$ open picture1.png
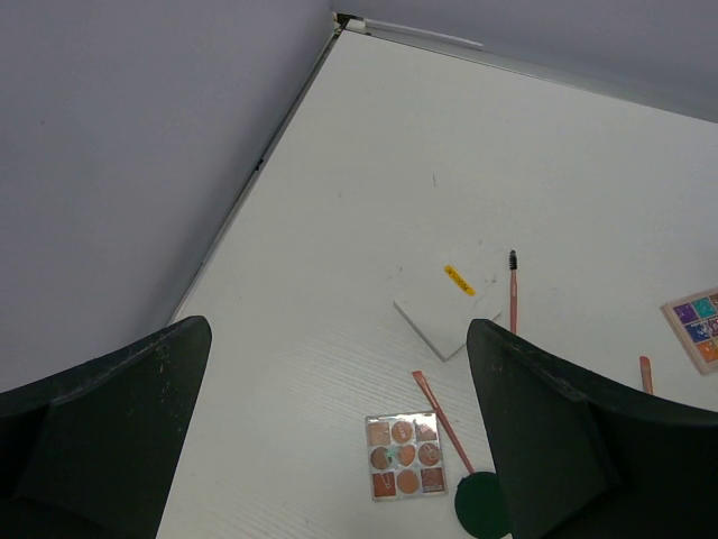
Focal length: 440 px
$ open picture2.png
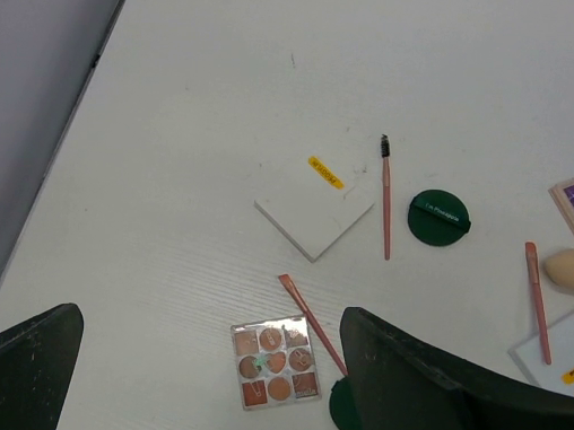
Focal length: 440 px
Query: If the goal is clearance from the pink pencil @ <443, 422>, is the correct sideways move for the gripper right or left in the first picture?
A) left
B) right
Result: A
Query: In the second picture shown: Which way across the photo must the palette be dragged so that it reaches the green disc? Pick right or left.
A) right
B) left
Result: A
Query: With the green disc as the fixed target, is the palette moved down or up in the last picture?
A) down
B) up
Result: B
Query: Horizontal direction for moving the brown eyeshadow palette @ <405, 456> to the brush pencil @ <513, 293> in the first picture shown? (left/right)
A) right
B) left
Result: A
